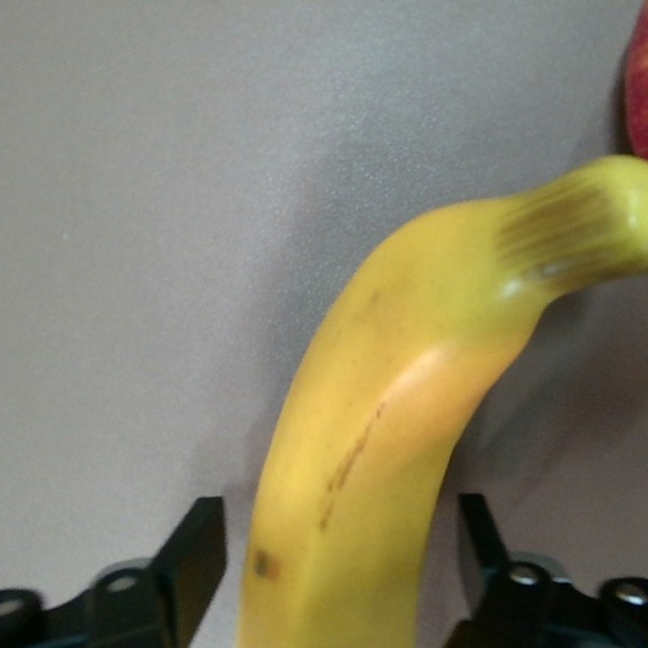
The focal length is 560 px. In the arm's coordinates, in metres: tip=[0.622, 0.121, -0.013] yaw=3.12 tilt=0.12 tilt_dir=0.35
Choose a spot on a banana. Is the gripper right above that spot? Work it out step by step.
Banana: pixel (445, 303)
Where the gripper would land: (342, 519)
Gap right in the picture ≈ 0.030 m
Gap up in the picture ≈ 0.070 m
Picture right, in the arm's axes = (cos(yaw), sin(yaw)) = (cos(3.12), sin(3.12)) = (-1.000, 0.022)
Picture up, in the arm's axes = (-sin(yaw), cos(yaw)) = (-0.022, -1.000)
Move = gap right · picture right + gap up · picture up = 0.030 · (-1.000, 0.022) + 0.070 · (-0.022, -1.000) = (-0.032, -0.069) m
New position = tip + move = (0.622, 0.121) + (-0.032, -0.069) = (0.590, 0.052) m
Distance to move = √((-0.032)² + (-0.069)²) = 0.076 m
Lined up (within 0.02 m)? 0.076 ≥ 0.02, so no
